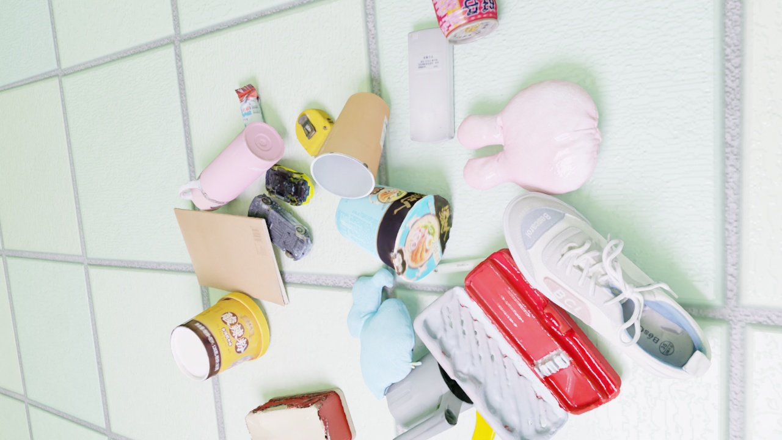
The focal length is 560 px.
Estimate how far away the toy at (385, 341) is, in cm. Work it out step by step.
Opposite edges: (362, 276), (394, 383)
Actual span ~ 14.7 cm
Span in the image = sqrt((394 - 362)**2 + (383 - 276)**2) = 112 px
Depth = focal length * actual span / span in the image = 560 * 14.7 / 112 = 73.5 cm
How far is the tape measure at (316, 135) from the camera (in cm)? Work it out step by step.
Opposite edges: (325, 111), (305, 150)
Actual span ~ 6.2 cm
Span in the image = sqrt((325 - 305)**2 + (150 - 111)**2) = 44 px
Depth = focal length * actual span / span in the image = 560 * 6.2 / 44 = 78.9 cm
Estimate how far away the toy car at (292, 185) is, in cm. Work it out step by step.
Opposite edges: (265, 177), (313, 195)
Actual span ~ 7.6 cm
Span in the image = sqrt((313 - 265)**2 + (195 - 177)**2) = 51 px
Depth = focal length * actual span / span in the image = 560 * 7.6 / 51 = 83.5 cm
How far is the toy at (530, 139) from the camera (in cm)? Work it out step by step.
Opposite edges: (457, 137), (602, 137)
Actual span ~ 15.7 cm
Span in the image = 602 - 457 = 145 px
Depth = focal length * actual span / span in the image = 560 * 15.7 / 145 = 60.6 cm
